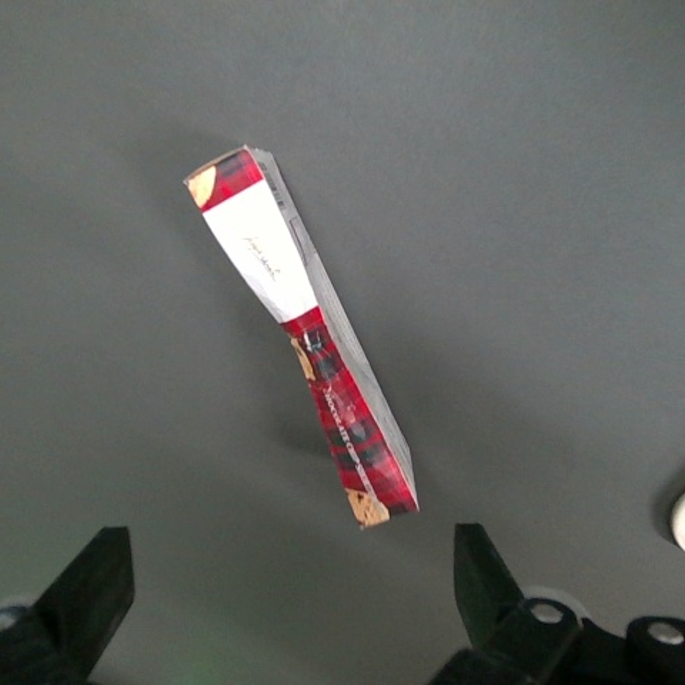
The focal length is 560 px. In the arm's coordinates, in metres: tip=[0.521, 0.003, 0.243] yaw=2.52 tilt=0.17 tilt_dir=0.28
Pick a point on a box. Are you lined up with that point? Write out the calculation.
Box: pixel (304, 336)
Going straight down, the gripper lands at: (335, 360)
Error right in the image ≈ -0.017 m
Error up in the image ≈ 0.016 m
Image right, in the arm's axes = (cos(yaw), sin(yaw)) = (cos(2.52), sin(2.52)) = (-0.813, 0.582)
Image up, in the arm's axes = (-sin(yaw), cos(yaw)) = (-0.582, -0.813)
Move = error right × image right + error up × image up = -0.017 × (-0.813, 0.582) + 0.016 × (-0.582, -0.813) = (0.005, -0.023) m
Target = tip + move = (0.521, 0.003) + (0.005, -0.023) = (0.526, -0.020) m
Length of the move = √(0.005² + (-0.023)²) = 0.024 m
Lined up (within 0.02 m)? 0.024 ≥ 0.02, so no
